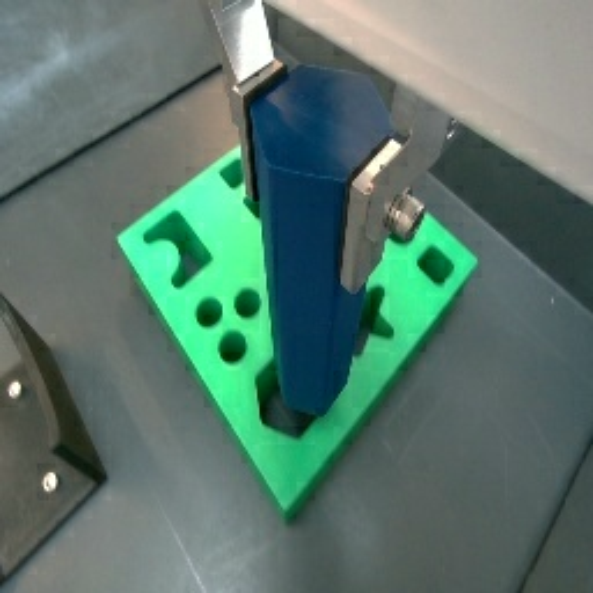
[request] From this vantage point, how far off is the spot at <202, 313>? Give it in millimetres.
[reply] It's roughly 305mm from the lens.
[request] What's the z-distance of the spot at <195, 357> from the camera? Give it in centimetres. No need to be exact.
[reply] Roughly 27cm from the viewpoint.
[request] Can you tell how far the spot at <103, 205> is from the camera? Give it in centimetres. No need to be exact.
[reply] Roughly 41cm from the viewpoint.
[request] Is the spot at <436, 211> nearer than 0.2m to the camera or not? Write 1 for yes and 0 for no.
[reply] 0
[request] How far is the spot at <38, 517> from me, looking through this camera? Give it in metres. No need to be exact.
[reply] Looks like 0.27m.
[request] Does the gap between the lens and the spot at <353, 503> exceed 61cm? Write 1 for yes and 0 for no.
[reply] 0
